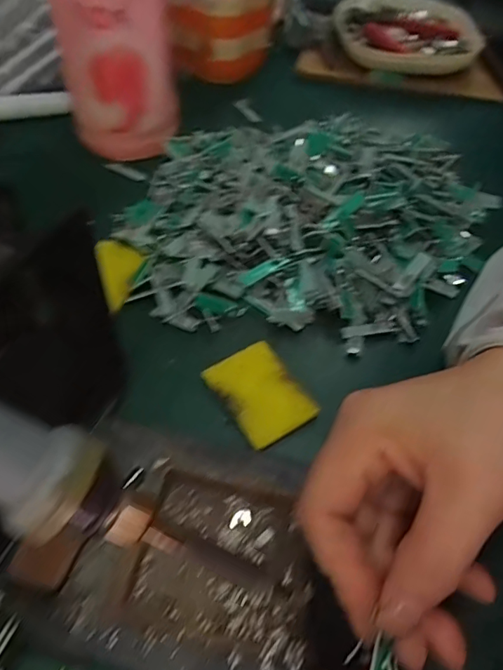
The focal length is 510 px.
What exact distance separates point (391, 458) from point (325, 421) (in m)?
0.094

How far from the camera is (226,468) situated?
25.1 cm

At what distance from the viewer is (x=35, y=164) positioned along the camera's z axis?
375 mm

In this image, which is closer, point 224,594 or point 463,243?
point 224,594

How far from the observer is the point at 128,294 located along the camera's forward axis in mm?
321

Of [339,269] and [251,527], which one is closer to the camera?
[251,527]

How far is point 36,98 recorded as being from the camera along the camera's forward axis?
1.415 ft

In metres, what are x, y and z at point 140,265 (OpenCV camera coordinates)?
(-0.071, -0.045, 0.329)

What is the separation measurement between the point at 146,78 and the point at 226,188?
10.5 cm

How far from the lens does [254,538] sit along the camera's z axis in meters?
0.239

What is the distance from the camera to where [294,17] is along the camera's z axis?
0.525m

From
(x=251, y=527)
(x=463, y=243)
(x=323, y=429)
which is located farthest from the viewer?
(x=463, y=243)

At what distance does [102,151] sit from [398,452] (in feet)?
1.094

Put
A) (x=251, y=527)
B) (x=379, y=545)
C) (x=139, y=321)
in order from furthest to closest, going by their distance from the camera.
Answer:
(x=139, y=321) → (x=251, y=527) → (x=379, y=545)

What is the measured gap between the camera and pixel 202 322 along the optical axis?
311 mm

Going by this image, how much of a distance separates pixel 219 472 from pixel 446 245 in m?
0.218

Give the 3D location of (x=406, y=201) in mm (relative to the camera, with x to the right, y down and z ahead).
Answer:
(100, -86, 330)

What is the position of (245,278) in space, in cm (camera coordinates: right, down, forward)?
(-0.4, -3.6, 32.7)

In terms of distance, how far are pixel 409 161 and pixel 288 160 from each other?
8.1 centimetres

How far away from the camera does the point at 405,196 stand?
1.078 feet

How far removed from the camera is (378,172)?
1.104 ft

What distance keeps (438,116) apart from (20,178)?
39.4 centimetres

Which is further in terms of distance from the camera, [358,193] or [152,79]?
[152,79]
